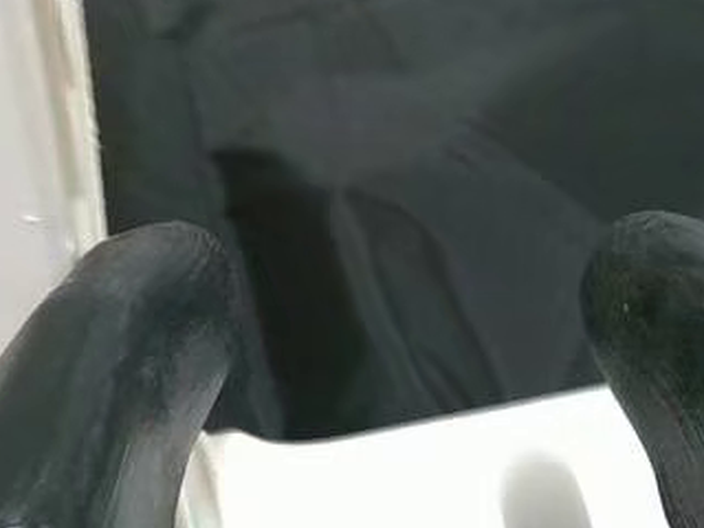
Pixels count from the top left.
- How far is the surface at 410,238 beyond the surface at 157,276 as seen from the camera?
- 6.9 inches, approximately.
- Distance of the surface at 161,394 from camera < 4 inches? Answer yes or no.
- yes
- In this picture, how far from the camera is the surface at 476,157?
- Looks like 11.4 inches.
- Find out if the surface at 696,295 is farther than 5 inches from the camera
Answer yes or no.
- no
